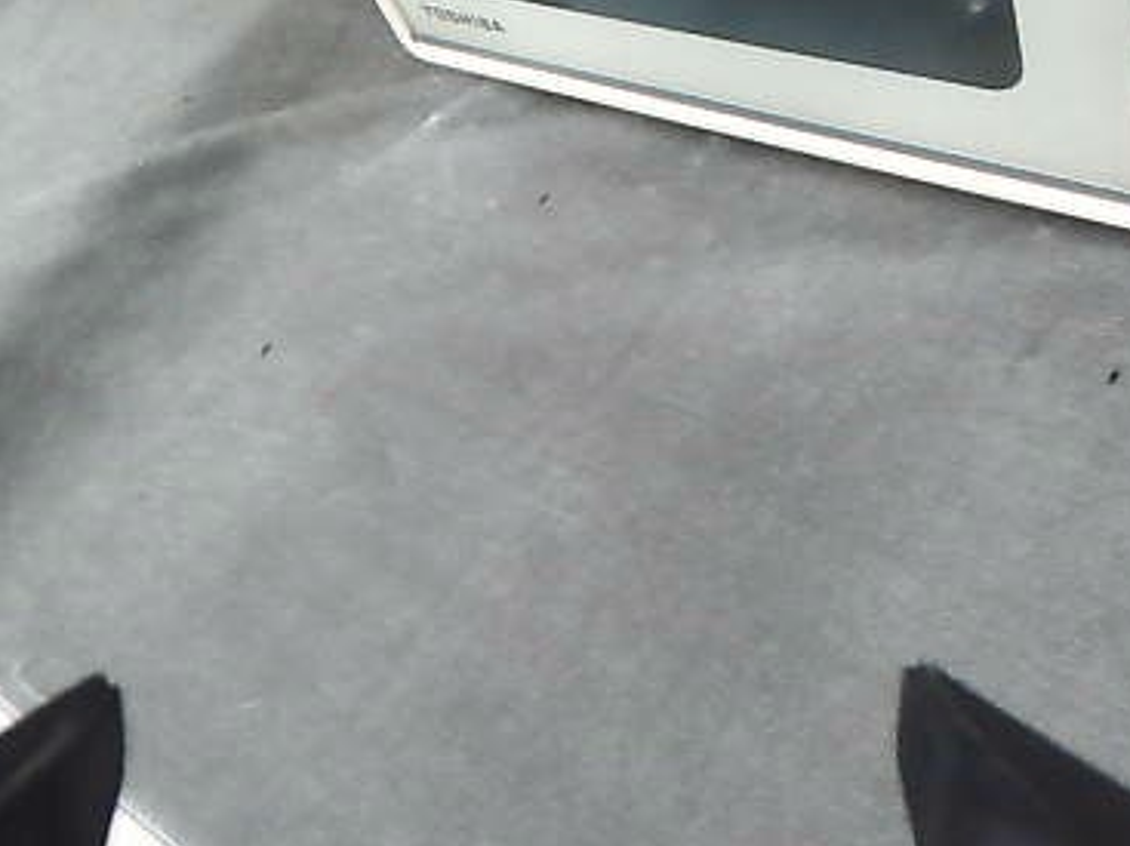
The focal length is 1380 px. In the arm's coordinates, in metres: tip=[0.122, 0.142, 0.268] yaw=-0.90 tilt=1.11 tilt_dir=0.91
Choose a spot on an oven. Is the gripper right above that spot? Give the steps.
Oven: at (792, 81)
Spot straight below the gripper: below the picture
Offset right in the picture ≈ 0.010 m
Offset up in the picture ≈ 0.293 m
Picture right, in the arm's axes = (cos(yaw), sin(yaw)) = (cos(-0.90), sin(-0.90)) = (0.622, -0.783)
Picture up, in the arm's axes = (-sin(yaw), cos(yaw)) = (0.783, 0.622)
Move = offset right * picture right + offset up * picture up = 0.010 * (0.622, -0.783) + 0.293 * (0.783, 0.622) = (0.236, 0.174) m
New position = tip + move = (0.122, 0.142) + (0.236, 0.174) = (0.358, 0.316) m
Length of the move = sqrt(0.236^2 + 0.174^2) = 0.293 m
Lined up (within 0.02 m)? 0.293 >= 0.02, so no
